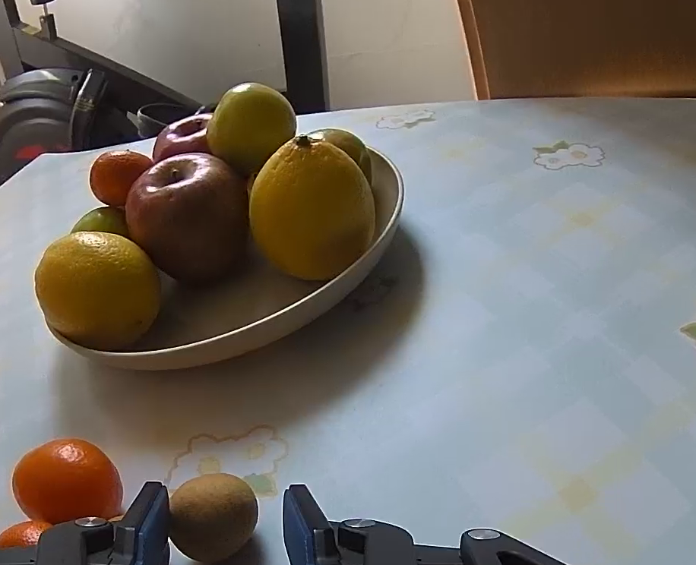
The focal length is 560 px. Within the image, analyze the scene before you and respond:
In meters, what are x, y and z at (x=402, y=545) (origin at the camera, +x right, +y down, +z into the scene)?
(0.011, 0.043, 0.088)

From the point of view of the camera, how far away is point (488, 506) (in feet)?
0.525

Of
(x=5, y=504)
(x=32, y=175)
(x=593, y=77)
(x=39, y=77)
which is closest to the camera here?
(x=5, y=504)

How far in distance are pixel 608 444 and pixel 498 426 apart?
3.9cm

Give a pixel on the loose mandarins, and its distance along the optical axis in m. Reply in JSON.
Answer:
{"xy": [65, 481], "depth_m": 0.164}

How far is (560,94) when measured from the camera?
0.444 m

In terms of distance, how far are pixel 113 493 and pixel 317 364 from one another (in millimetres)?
94

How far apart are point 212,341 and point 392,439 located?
0.250 feet

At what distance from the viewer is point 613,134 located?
335mm

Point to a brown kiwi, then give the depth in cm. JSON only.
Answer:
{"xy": [215, 516], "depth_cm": 13.0}

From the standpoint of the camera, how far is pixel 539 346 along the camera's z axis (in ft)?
0.681

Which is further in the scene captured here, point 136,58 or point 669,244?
point 136,58

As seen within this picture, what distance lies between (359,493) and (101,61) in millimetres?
952

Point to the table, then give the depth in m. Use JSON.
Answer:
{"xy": [593, 288], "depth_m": 0.226}

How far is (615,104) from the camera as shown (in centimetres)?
37.4

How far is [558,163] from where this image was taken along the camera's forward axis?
0.315 metres

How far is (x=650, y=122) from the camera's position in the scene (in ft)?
1.117

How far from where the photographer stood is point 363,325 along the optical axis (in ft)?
0.784

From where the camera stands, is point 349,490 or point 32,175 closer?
point 349,490

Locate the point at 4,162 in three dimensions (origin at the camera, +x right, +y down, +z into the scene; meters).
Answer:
(-0.724, -0.288, 1.051)
